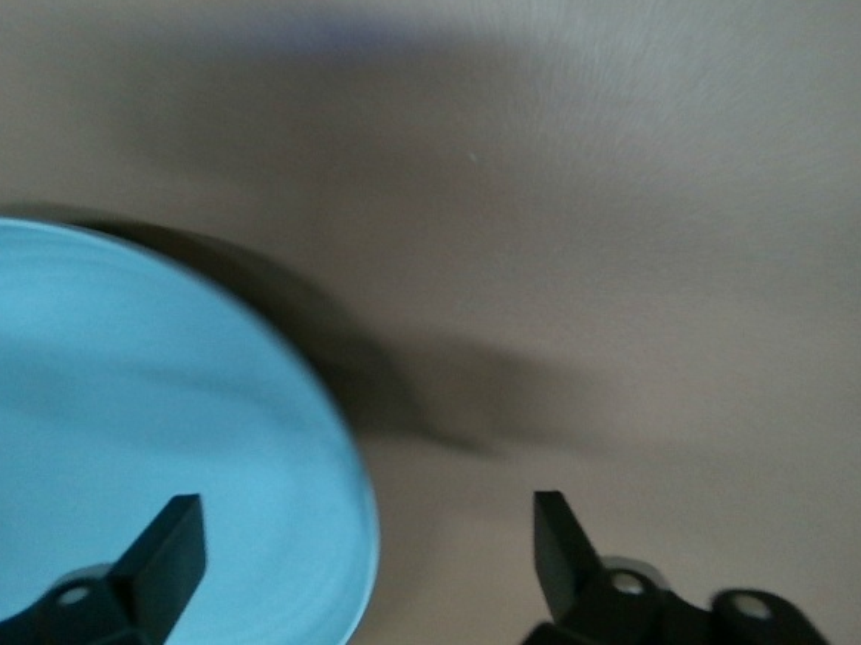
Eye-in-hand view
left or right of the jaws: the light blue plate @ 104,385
left
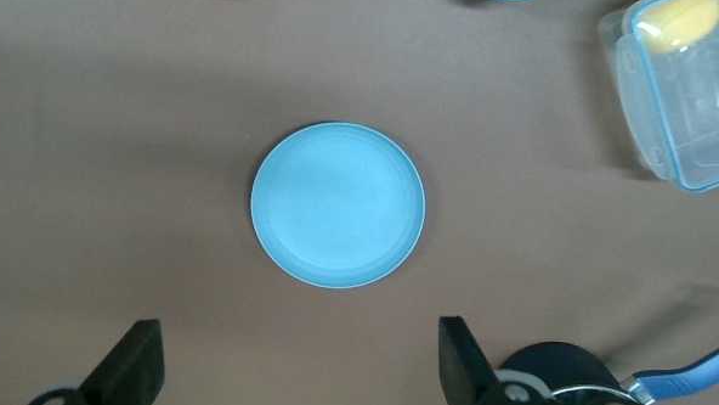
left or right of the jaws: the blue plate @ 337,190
right
